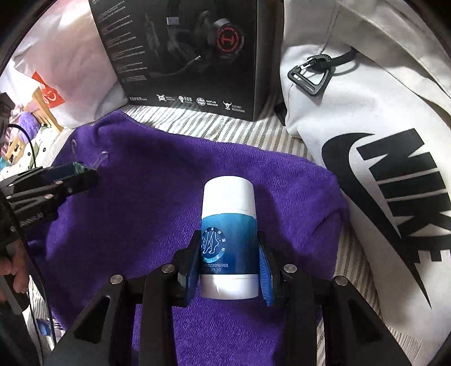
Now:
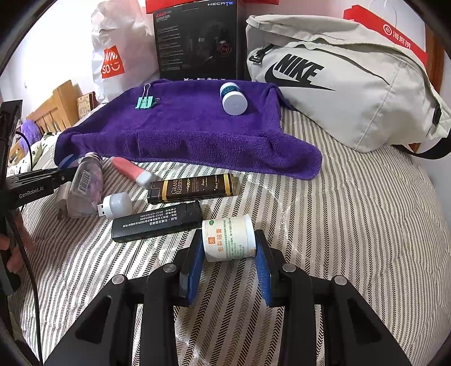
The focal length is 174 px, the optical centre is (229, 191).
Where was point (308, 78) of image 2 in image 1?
[419, 250]
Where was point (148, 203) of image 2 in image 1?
out of view
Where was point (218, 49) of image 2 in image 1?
[211, 40]
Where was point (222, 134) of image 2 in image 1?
out of view
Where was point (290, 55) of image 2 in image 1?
[416, 142]
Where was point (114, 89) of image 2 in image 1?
[67, 119]
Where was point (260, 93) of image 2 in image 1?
[302, 211]
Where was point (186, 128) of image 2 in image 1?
hidden
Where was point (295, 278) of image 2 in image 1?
on the gripper
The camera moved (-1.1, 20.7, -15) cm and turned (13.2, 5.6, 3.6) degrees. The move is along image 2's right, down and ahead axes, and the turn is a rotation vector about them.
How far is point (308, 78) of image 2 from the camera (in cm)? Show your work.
In image 1: (419, 250)
Lens distortion: too large to triangulate
Estimated depth ≈ 19.9 cm
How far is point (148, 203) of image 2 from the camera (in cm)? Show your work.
In image 1: out of view, so can't triangulate
Estimated depth ≈ 14.5 cm
